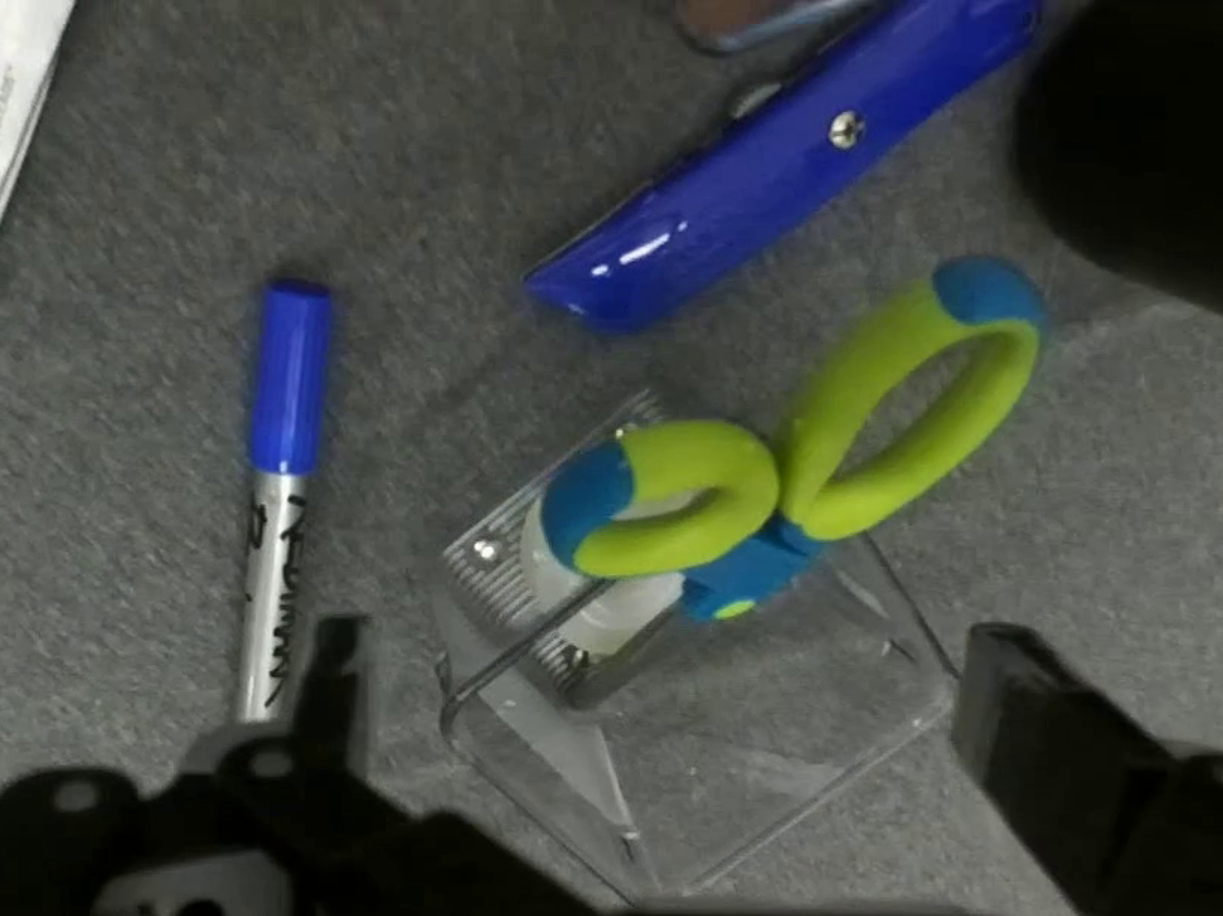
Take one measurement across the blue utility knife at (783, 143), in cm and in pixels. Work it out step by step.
Real size ≈ 3.0 cm
Opposite edges: (756, 108), (829, 201)
Apparent size = √((829 − 756)² + (201 − 108)²) = 118 px
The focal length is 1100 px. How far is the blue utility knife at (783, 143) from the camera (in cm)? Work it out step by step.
Distance = focal length × real size / apparent size = 1100 × 3.0 / 118 = 28.0 cm
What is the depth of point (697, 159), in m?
0.264
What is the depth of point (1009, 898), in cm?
47.0
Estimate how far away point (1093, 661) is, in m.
0.404
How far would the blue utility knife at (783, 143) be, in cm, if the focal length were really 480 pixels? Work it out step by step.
Distance = focal length × real size / apparent size = 480 × 3.0 / 118 = 12.2 cm
